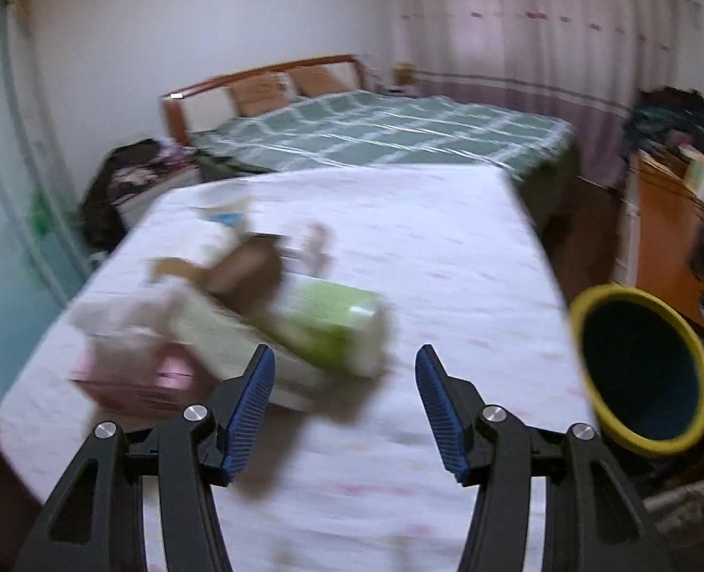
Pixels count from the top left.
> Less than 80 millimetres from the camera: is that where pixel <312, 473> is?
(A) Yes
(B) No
B
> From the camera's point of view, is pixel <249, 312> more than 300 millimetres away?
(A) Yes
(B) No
B
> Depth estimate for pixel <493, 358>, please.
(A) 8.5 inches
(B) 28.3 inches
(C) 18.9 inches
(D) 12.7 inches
A
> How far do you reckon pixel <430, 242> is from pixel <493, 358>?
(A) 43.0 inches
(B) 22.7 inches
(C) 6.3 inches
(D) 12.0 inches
C
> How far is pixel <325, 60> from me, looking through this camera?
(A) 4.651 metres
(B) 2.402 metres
B
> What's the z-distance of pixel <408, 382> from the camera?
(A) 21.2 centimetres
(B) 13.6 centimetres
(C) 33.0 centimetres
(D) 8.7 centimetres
A
